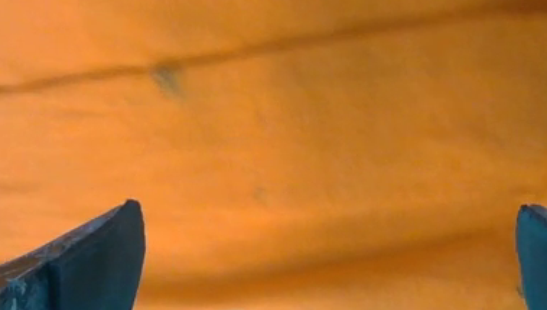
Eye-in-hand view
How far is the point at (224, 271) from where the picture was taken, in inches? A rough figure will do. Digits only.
10
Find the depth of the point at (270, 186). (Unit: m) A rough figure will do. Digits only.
0.22
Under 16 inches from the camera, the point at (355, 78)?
yes
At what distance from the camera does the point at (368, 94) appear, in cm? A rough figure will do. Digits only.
18
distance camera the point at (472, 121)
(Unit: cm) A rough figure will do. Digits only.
17
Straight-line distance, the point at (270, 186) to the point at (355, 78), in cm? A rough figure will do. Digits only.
6
